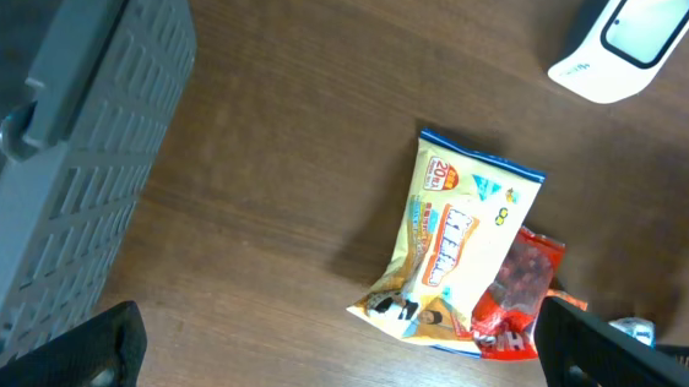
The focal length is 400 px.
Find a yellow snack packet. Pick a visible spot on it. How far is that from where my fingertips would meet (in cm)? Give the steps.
Where the fingertips would meet: pixel (340, 322), depth ≈ 9.5 cm
Yellow snack packet: pixel (473, 190), depth ≈ 41.7 cm
Forward = object depth - fingertip depth = 41.7 - 9.5 = 32.2 cm
Right of the fingertips ≈ 13.7 cm
Down from the fingertips ≈ -2.5 cm
Straight-line distance = sqrt(forward^2 + right^2 + down^2) = sqrt(32.2^2 + 13.7^2 + (-2.5)^2) = 35.1 cm
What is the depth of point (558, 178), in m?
0.472
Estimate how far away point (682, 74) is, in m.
0.496
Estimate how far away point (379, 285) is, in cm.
42.8
